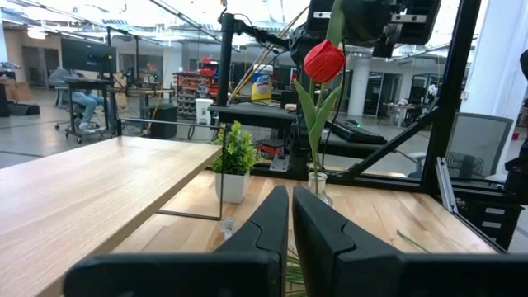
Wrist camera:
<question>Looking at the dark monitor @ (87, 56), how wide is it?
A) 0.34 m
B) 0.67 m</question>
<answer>A</answer>
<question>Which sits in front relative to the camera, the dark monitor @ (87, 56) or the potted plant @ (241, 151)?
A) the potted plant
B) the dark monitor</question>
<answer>A</answer>
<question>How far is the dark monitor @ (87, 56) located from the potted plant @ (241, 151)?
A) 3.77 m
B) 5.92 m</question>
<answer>A</answer>
